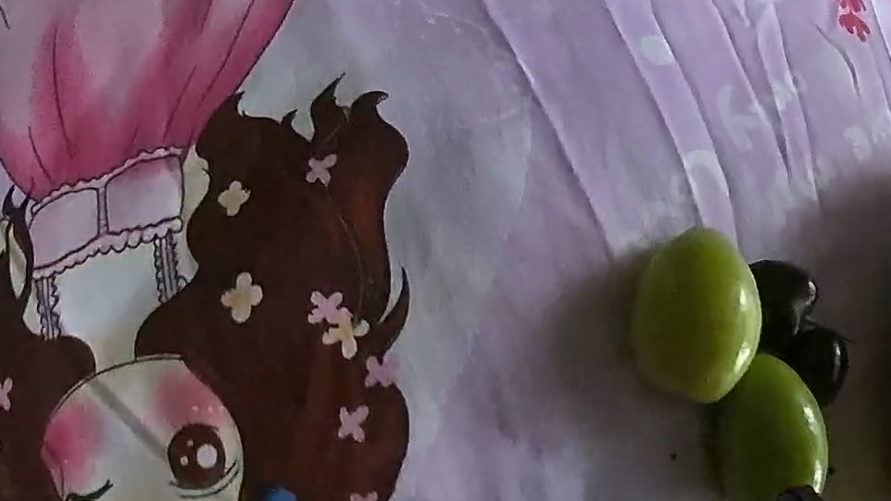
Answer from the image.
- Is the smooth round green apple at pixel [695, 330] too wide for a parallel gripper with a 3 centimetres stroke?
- yes
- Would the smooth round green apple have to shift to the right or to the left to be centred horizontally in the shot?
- left
